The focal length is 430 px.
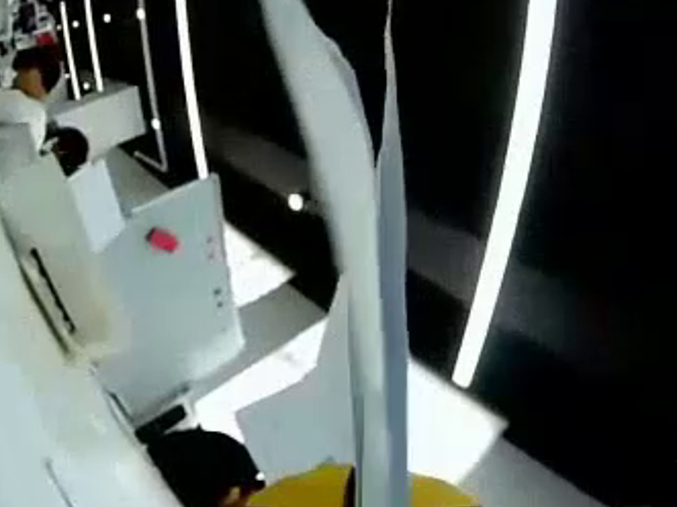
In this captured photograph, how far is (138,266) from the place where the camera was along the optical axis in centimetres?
125.3

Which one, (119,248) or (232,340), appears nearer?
(119,248)

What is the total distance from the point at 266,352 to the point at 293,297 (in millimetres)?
758

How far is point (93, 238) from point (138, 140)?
220.34 inches

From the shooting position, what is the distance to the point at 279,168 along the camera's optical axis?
13.013 feet

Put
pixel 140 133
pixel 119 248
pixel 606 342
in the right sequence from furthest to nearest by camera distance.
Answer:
pixel 140 133, pixel 606 342, pixel 119 248

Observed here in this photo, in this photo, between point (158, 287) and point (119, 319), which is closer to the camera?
point (119, 319)

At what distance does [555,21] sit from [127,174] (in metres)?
5.627

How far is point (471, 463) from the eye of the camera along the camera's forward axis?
8.895ft

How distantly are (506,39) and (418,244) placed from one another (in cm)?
162.9

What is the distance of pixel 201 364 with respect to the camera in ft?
5.688

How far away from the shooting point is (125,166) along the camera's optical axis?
5.718 m

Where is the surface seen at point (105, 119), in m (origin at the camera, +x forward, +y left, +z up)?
(5.025, 3.164, 1.837)

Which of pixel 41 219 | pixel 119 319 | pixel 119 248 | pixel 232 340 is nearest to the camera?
pixel 41 219

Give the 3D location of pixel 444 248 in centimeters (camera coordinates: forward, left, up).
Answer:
(303.1, -76.4, 3.9)

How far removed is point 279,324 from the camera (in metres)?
3.866

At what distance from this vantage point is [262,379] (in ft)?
10.911

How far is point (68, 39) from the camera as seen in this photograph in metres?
5.786

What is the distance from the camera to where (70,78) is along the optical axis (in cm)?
602.3

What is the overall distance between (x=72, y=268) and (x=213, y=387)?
2.725 meters

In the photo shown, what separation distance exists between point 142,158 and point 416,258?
4648mm

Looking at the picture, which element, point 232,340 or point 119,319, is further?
point 232,340

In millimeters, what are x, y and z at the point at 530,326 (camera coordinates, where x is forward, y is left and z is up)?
(2755, -1337, -498)
